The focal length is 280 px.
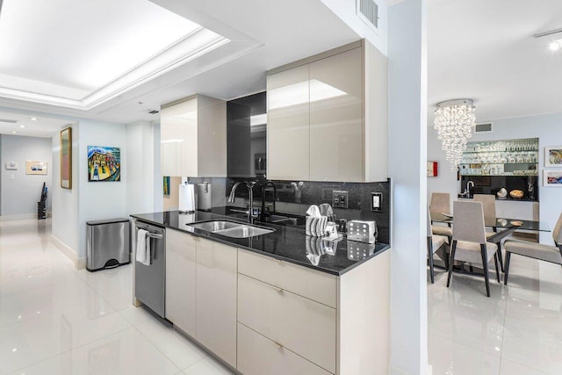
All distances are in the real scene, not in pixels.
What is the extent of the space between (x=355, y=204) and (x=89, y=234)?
13.0 feet

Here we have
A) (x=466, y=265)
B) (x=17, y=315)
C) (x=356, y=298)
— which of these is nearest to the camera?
(x=356, y=298)

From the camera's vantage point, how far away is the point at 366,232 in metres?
1.88

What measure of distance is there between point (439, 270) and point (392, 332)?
2.72m

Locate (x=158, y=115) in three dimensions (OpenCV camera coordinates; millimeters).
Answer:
(-1721, -1011, 3879)

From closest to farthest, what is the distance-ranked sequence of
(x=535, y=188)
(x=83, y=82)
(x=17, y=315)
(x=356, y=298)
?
(x=356, y=298), (x=17, y=315), (x=83, y=82), (x=535, y=188)

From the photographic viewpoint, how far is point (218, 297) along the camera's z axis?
78.0 inches

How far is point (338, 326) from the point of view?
4.42 ft

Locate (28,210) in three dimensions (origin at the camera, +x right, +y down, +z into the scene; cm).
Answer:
(-738, 67, 807)

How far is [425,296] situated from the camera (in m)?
1.89

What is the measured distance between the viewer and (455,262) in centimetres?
414

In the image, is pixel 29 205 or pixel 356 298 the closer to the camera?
pixel 356 298

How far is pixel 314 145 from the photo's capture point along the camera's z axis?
1896 mm

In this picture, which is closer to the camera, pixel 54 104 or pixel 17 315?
pixel 17 315

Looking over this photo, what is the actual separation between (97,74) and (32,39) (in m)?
0.76

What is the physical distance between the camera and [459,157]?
15.1 feet

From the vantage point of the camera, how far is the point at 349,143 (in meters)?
1.72

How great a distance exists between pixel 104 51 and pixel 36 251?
14.3 feet

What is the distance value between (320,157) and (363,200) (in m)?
0.47

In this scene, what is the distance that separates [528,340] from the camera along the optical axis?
7.66ft

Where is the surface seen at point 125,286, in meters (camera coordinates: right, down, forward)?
(-1.97, 1.25, 3.49)

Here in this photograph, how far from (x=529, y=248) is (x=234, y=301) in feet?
12.5
